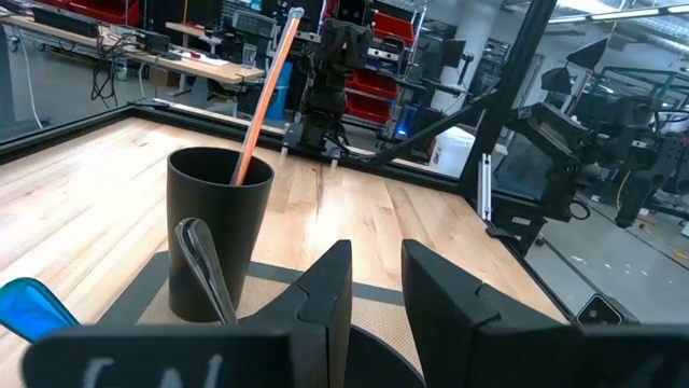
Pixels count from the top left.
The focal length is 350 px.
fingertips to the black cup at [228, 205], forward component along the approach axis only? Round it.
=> 13 centimetres.
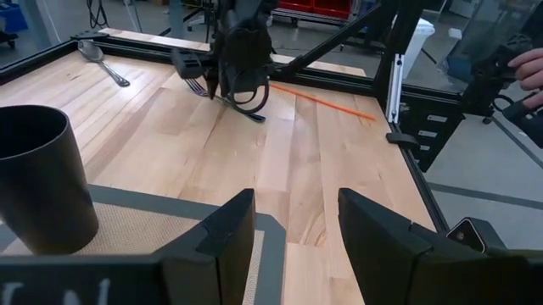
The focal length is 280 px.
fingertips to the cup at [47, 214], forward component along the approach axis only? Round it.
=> 10 centimetres.
